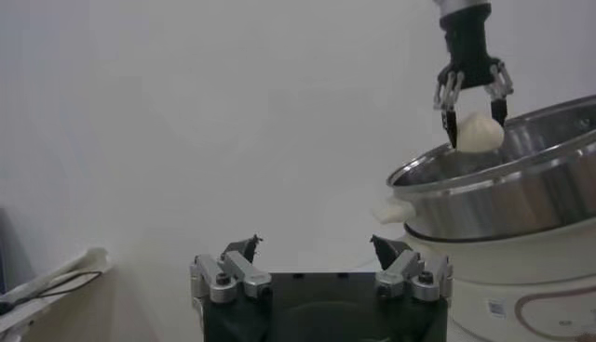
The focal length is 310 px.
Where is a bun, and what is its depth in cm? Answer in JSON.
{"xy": [477, 135], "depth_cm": 44.0}
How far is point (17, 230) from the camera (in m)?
0.671
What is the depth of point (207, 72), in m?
0.634
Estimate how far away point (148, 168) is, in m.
0.656
